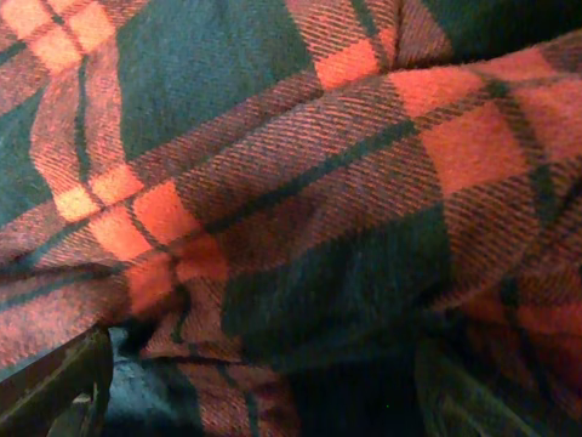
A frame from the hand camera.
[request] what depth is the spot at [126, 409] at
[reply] 9.9 centimetres from the camera.
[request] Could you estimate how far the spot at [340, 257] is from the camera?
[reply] Maybe 7.8 centimetres.
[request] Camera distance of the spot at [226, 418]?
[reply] Maybe 9.2 centimetres.
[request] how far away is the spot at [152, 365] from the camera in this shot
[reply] 9.7 centimetres from the camera.
